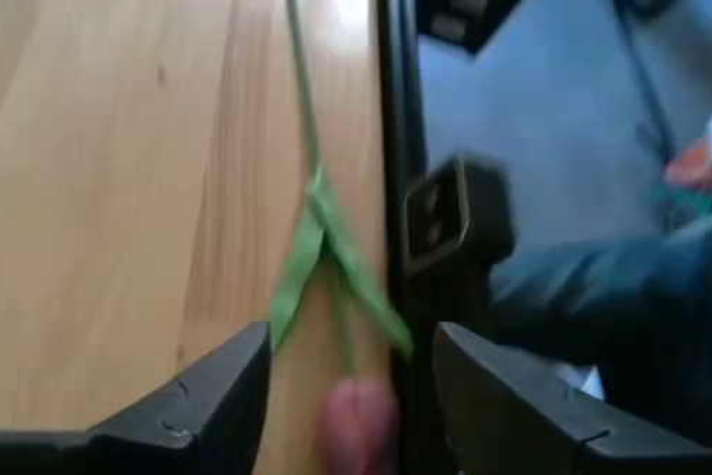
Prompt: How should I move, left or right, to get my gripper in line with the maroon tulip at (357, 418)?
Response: It's right for the maroon tulip at (357, 418).

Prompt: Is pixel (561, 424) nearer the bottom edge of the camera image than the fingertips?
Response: Yes.

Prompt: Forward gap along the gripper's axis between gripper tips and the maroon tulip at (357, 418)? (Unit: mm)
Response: I'd say 51 millimeters.

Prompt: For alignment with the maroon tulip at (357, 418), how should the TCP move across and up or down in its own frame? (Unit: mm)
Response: Move 13 millimeters right and 62 millimeters down.

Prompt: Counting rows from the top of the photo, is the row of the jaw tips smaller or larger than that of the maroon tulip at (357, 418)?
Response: The row number is smaller for the jaw tips.

